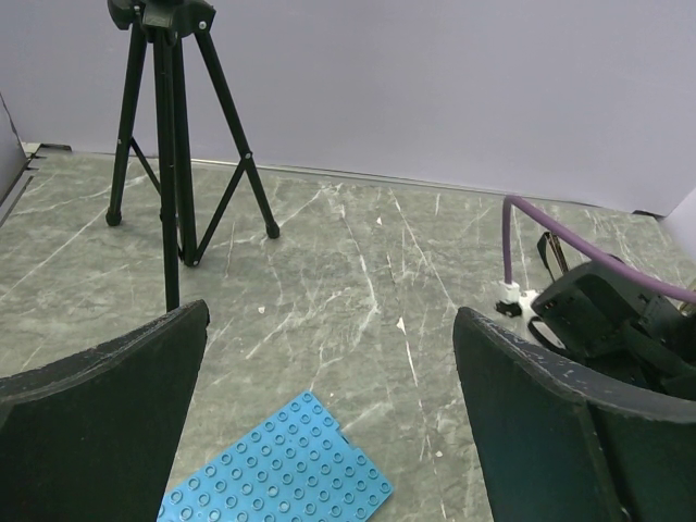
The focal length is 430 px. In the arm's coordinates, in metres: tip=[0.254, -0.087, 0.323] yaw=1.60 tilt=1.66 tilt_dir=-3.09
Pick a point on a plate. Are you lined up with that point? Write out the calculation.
Plate: at (277, 468)
Where the gripper would land if lowered vertically: below the picture
Error right in the picture ~ 0.007 m
Error up in the picture ~ 0.045 m
Picture right, in the arm's axes = (cos(yaw), sin(yaw)) = (cos(1.60), sin(1.60)) = (-0.029, 1.000)
Picture up, in the arm's axes = (-sin(yaw), cos(yaw)) = (-1.000, -0.029)
Move = error right * picture right + error up * picture up = 0.007 * (-0.029, 1.000) + 0.045 * (-1.000, -0.029) = (-0.045, 0.006) m
Goal = tip + move = (0.254, -0.087) + (-0.045, 0.006) = (0.209, -0.081) m
Distance to move = sqrt((-0.045)**2 + 0.006**2) = 0.045 m
Lined up (within 0.02 m)? 0.045 >= 0.02, so no
